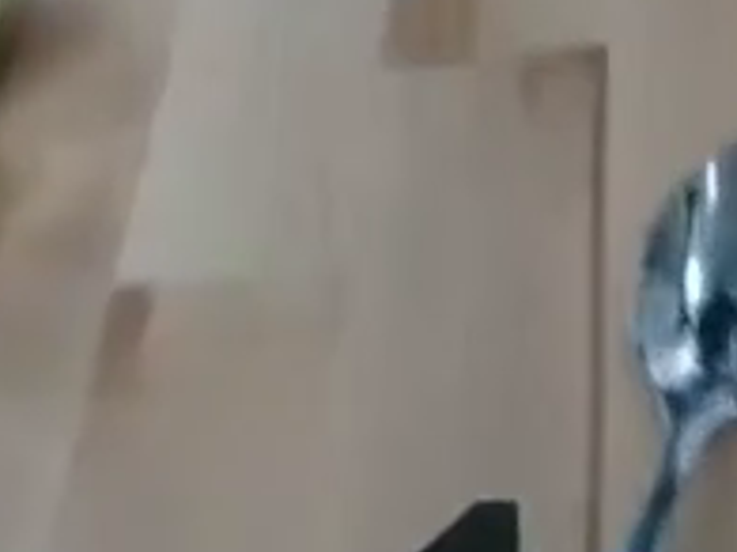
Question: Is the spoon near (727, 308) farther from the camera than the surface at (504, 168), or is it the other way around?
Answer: surface at (504, 168)

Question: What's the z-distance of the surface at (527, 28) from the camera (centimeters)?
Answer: 22.6

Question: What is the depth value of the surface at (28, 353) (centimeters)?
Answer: 22.1

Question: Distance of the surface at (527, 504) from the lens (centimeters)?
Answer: 17.5

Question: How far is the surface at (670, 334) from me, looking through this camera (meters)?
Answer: 0.174

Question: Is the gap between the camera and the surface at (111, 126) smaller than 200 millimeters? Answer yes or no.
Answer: No.

